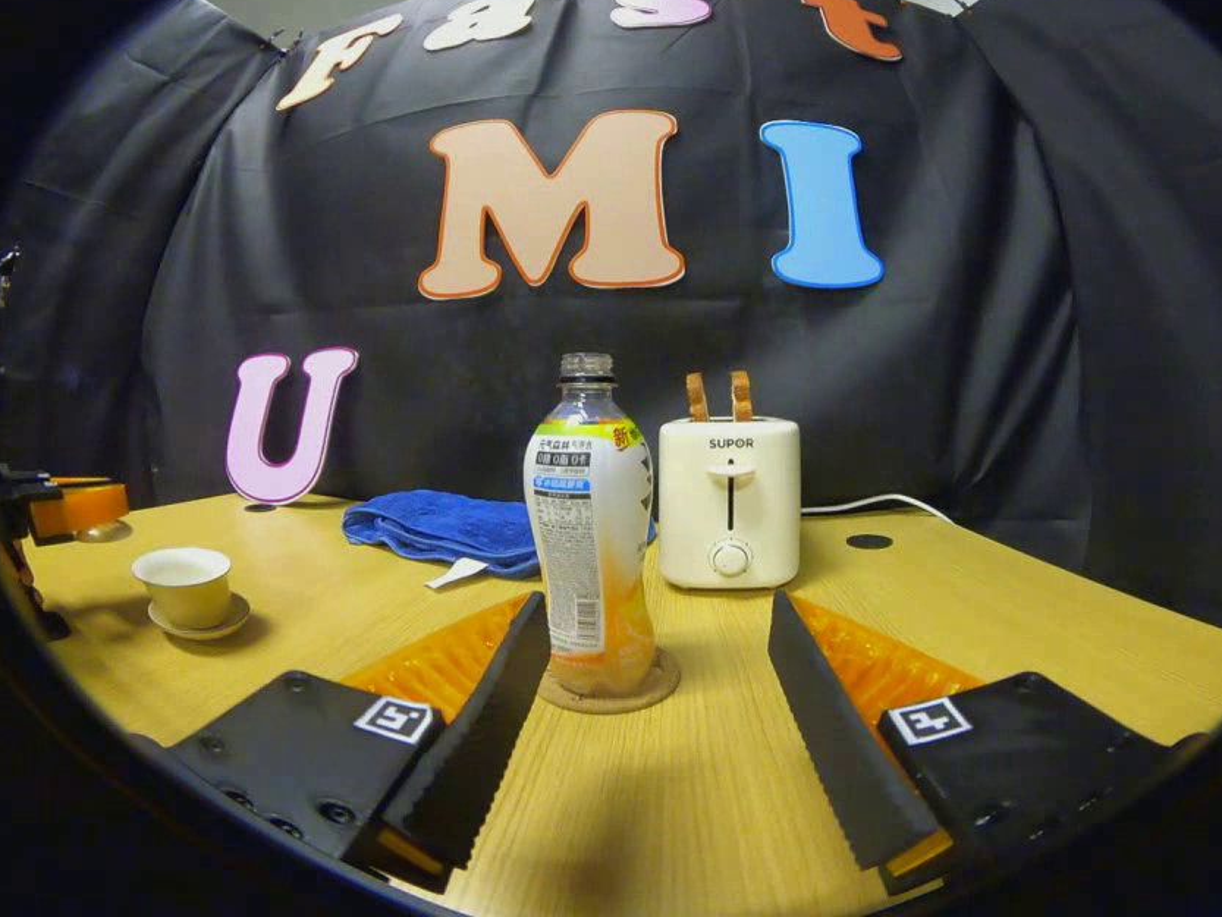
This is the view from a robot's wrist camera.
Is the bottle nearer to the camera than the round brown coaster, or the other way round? The bottle.
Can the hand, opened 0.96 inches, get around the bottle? No.
